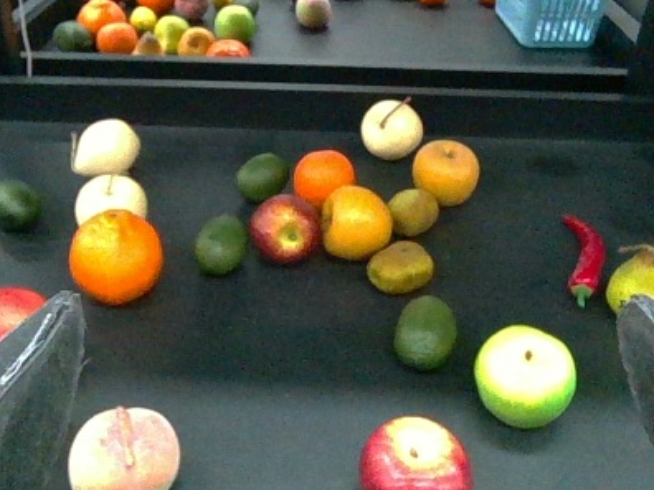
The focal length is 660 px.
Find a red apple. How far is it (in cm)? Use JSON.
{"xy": [417, 475], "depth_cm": 47.2}
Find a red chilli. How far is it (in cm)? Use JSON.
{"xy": [585, 256], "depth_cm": 73.9}
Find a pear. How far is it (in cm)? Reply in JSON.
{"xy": [648, 277], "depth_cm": 65.9}
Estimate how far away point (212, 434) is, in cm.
57.0
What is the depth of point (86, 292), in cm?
72.3
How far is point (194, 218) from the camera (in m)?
0.847
